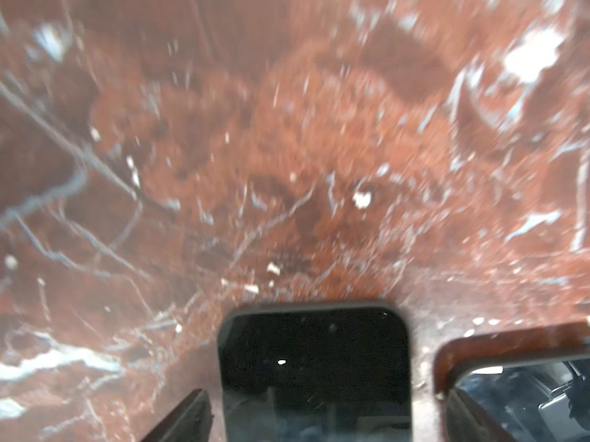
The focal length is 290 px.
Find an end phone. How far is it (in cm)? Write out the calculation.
Pixel: (315, 388)
Edge pixels: (223, 404), (410, 400)
Size in the image = sqrt((410 - 223)**2 + (404 - 400)**2) = 187 px
Physical size ~ 7.2 cm
Depth = focal length * physical size / size in the image = 290 * 7.2 / 187 = 11.2 cm
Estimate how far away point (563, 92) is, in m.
0.10
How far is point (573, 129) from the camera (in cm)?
10.6
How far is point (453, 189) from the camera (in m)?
0.11
